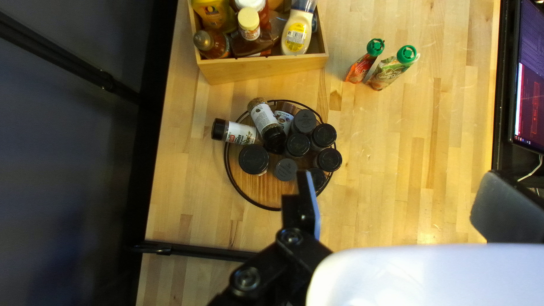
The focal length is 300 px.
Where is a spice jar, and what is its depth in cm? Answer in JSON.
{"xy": [269, 127], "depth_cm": 57.1}
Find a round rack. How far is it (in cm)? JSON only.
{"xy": [261, 189], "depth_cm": 66.3}
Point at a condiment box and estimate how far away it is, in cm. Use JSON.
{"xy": [223, 70], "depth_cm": 62.3}
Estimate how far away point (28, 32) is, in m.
0.50
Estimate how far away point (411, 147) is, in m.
0.68
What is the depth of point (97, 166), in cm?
71.2
